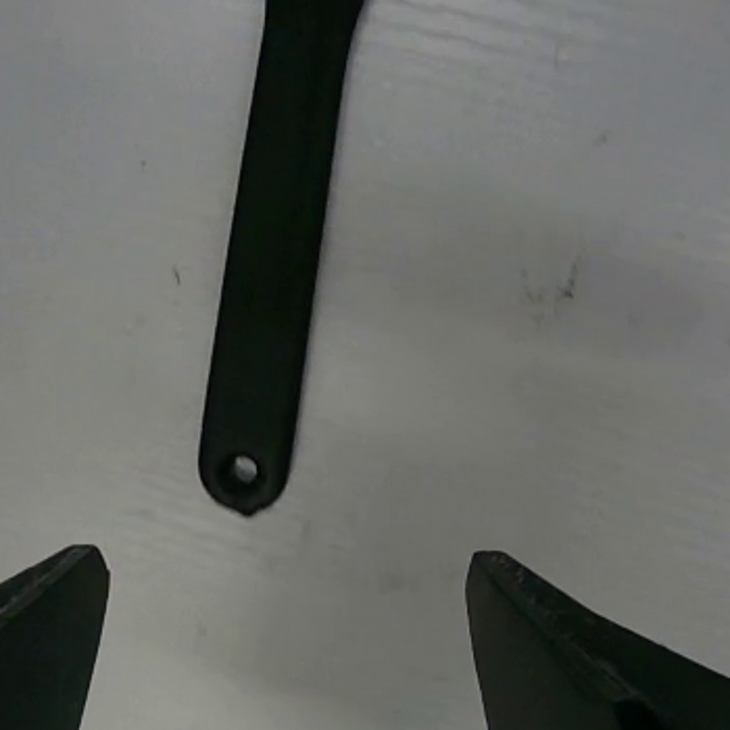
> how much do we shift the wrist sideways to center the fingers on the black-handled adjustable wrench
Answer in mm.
left by 5 mm
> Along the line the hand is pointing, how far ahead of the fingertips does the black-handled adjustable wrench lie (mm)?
83 mm
